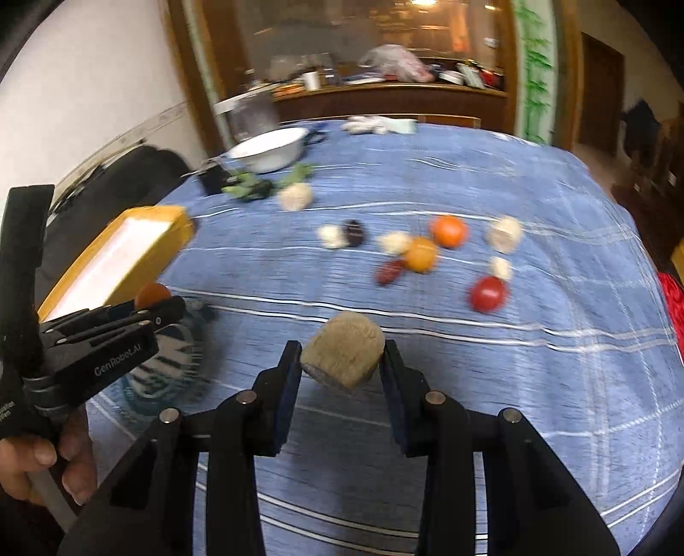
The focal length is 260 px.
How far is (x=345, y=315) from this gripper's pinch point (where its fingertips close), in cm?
2.4

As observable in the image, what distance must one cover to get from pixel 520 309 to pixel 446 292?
0.069 m

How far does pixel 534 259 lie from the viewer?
0.213m

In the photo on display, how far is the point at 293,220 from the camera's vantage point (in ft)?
1.029

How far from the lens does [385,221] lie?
0.928 feet

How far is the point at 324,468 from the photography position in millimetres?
132

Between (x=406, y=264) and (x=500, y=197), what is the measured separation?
0.199 metres

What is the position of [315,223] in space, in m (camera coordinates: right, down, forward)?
(-0.027, -0.068, 0.300)

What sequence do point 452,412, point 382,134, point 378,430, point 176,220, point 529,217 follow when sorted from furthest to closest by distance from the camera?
point 382,134, point 176,220, point 529,217, point 378,430, point 452,412

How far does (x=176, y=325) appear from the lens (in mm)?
230

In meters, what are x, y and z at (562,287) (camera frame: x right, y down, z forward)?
(0.213, 0.005, 0.183)

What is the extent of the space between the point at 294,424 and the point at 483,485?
128 millimetres

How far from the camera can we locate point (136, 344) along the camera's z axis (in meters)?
0.098

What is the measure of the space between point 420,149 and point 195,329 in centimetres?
44.3

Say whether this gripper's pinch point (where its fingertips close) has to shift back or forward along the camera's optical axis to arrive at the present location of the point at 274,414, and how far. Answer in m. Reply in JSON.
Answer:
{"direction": "back", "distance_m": 0.060}

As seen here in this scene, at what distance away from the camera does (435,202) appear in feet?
0.975

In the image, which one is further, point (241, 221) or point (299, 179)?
point (299, 179)

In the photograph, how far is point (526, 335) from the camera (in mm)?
164

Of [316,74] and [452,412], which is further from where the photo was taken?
[316,74]

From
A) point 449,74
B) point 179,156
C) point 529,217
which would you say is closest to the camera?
point 529,217

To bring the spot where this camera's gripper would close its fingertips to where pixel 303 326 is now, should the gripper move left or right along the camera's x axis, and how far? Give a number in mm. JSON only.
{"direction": "left", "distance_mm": 29}

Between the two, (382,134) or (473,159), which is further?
(382,134)

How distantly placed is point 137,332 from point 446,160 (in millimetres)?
456

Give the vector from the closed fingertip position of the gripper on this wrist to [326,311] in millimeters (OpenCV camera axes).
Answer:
(-11, -13, 86)

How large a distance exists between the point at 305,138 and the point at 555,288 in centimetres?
56.0

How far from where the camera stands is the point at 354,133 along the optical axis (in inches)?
20.31

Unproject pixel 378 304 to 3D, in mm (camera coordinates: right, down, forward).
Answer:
(32, 18, 213)
